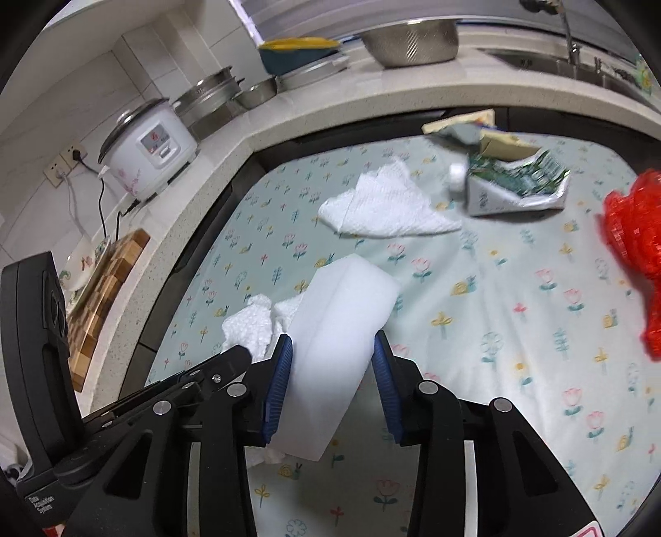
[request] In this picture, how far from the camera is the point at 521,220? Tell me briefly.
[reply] Approximately 7.3 inches.
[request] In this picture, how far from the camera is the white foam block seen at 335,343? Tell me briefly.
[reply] Approximately 4.5 inches.
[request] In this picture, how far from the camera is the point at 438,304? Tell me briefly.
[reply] Approximately 7.1 inches.
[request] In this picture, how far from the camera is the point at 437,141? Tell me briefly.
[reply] Approximately 12.1 inches.
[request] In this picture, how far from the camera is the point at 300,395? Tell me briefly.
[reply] Approximately 4.4 inches.
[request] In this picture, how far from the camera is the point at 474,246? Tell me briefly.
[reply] Approximately 7.7 inches.
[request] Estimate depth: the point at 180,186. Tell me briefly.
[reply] Around 17.7 inches.
